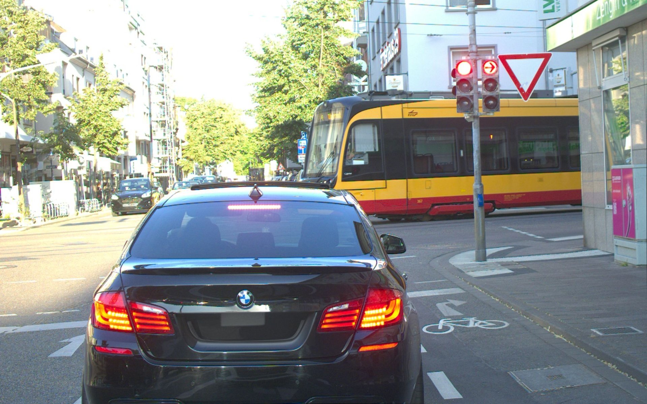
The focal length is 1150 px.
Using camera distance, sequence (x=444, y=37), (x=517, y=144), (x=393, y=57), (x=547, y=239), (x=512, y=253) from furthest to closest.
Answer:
(x=393, y=57)
(x=444, y=37)
(x=517, y=144)
(x=547, y=239)
(x=512, y=253)

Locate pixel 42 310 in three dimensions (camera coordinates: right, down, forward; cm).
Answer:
(-324, 130, 1343)

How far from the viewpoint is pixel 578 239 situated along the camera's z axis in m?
21.9

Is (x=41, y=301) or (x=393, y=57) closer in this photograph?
(x=41, y=301)

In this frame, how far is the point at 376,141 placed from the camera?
32.8 metres

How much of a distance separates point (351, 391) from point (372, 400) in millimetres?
146

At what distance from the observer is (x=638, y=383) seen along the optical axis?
7816mm

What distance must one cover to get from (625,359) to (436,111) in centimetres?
2271

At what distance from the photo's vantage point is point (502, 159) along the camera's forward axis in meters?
31.9

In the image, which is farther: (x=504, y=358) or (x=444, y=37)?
(x=444, y=37)

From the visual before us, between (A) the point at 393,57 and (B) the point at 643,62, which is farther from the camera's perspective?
(A) the point at 393,57

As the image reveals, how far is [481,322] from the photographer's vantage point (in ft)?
37.1

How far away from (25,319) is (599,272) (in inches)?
293

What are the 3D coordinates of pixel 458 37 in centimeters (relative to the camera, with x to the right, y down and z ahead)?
(557, -646, 4674)

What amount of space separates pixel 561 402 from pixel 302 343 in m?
2.69

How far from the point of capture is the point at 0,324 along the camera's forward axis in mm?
12379

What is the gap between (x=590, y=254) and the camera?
18115 mm

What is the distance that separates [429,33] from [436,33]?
0.97 feet

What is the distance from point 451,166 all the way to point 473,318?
1975 cm

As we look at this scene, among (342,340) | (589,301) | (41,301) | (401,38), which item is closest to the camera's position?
(342,340)

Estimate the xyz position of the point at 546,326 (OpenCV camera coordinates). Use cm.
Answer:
(211, 120, 1083)

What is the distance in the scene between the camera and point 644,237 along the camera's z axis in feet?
49.9

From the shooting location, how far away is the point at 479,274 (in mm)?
16063
